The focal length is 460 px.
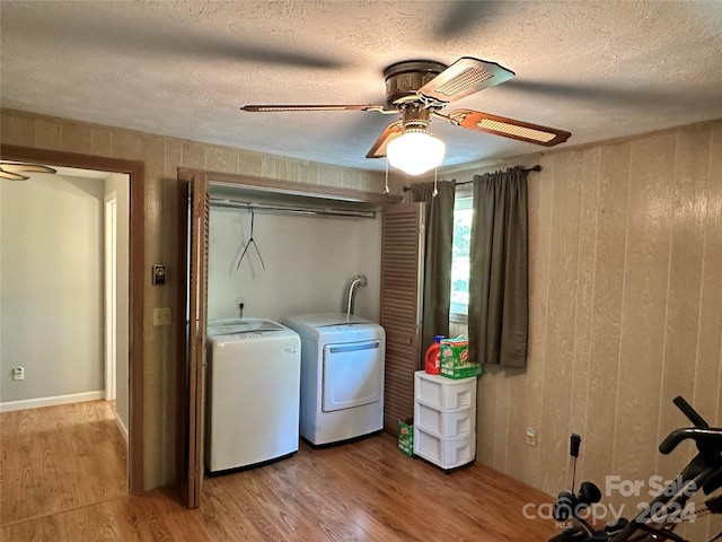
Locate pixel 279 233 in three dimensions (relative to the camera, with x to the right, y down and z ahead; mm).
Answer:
(-751, -347, 4211)

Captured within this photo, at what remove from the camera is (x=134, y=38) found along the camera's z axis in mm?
1532

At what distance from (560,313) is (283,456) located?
2280 millimetres

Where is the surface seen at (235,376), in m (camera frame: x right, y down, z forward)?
(-0.89, 0.74, 3.24)

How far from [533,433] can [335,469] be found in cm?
144

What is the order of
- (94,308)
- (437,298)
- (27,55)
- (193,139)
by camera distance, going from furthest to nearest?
(94,308) → (437,298) → (193,139) → (27,55)

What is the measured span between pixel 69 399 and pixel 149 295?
8.44ft

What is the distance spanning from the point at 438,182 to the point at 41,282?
3.89 m

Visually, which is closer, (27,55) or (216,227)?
(27,55)

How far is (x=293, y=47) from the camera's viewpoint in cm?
157

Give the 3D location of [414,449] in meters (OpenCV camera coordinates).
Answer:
(0.42, 1.40, 3.58)

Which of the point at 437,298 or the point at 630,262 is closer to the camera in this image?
the point at 630,262

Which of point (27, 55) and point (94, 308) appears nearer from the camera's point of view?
point (27, 55)

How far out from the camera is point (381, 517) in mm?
2775

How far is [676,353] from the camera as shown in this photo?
245cm

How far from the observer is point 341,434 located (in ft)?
12.5

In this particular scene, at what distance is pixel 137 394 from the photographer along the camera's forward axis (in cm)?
294

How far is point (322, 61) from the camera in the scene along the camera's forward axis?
1.68 m

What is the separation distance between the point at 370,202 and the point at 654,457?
8.97 feet

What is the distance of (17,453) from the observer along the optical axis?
11.5 feet

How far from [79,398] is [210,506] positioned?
266 centimetres

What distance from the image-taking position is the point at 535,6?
1266 mm

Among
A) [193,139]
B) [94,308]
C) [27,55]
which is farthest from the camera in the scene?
[94,308]
